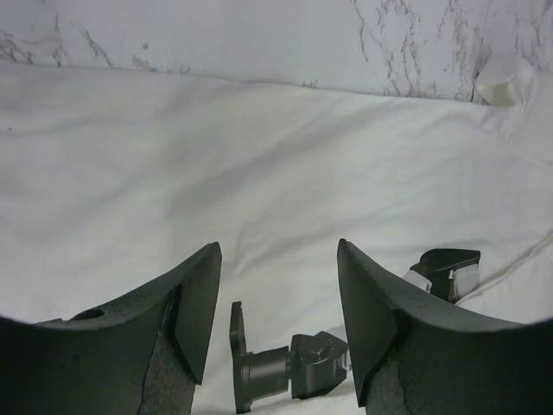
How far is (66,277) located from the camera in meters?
0.203

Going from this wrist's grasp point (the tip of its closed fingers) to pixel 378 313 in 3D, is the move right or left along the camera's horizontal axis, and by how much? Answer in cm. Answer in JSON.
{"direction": "right", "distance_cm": 2.6}

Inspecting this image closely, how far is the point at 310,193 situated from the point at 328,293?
82mm

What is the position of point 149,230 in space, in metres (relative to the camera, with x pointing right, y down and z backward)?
(-0.085, 0.014, -0.216)

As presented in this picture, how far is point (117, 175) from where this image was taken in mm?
206

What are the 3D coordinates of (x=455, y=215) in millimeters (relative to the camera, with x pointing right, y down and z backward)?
(157, 6, -303)

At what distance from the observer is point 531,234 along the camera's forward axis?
34.3 centimetres

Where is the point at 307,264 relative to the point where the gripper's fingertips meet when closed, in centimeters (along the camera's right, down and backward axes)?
(2.1, 2.4, -10.9)

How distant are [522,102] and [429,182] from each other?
129mm

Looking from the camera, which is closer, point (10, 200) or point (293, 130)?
point (10, 200)

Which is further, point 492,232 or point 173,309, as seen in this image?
point 492,232

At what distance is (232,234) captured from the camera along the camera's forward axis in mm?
235

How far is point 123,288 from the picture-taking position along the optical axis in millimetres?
215

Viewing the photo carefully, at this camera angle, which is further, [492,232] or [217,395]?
[492,232]

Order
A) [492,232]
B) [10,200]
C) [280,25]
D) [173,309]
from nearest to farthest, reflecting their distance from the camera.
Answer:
[173,309]
[10,200]
[280,25]
[492,232]

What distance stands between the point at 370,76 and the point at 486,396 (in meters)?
0.247

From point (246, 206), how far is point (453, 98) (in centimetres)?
20.0

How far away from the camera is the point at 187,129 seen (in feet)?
0.707

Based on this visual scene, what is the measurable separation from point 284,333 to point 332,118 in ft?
0.546

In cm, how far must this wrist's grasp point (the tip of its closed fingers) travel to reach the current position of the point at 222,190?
9.3

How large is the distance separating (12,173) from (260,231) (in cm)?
15.1

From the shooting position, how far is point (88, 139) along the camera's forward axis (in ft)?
0.648

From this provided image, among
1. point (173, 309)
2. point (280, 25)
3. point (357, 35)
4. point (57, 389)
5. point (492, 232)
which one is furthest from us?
point (492, 232)

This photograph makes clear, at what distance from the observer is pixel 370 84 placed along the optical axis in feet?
0.841

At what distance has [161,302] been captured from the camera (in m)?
0.082

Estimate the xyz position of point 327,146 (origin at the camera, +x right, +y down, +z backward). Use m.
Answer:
(0.034, -0.046, -0.249)

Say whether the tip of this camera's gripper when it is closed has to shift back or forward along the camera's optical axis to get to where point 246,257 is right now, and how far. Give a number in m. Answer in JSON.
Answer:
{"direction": "forward", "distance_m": 0.092}
